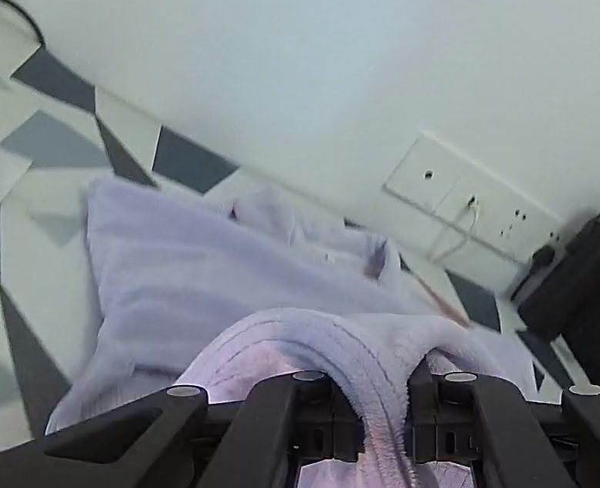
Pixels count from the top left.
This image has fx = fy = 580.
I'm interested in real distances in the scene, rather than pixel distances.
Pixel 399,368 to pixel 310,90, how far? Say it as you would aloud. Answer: fifty-nine centimetres
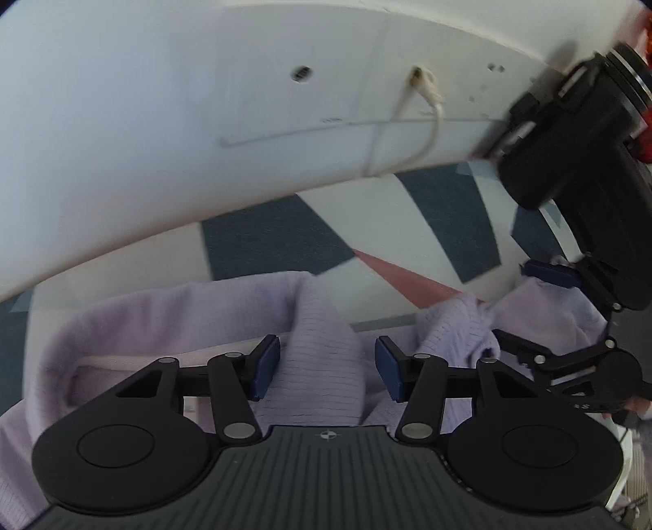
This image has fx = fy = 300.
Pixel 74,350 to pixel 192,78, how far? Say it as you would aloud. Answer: sixteen centimetres
